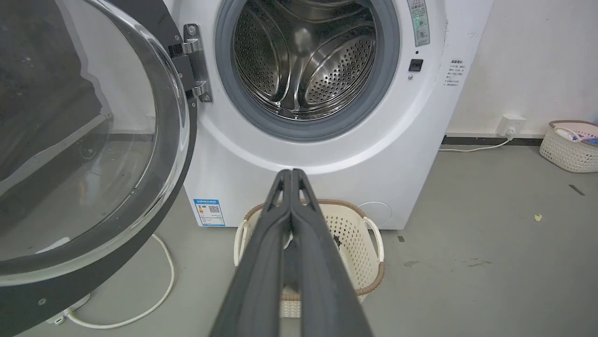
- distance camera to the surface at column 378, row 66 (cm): 43.3
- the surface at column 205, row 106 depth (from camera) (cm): 47.7
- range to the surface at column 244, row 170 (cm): 54.8
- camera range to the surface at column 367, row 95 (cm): 46.3
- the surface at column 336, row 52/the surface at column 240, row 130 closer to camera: surface at column 240, row 130
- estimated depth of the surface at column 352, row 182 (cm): 56.1
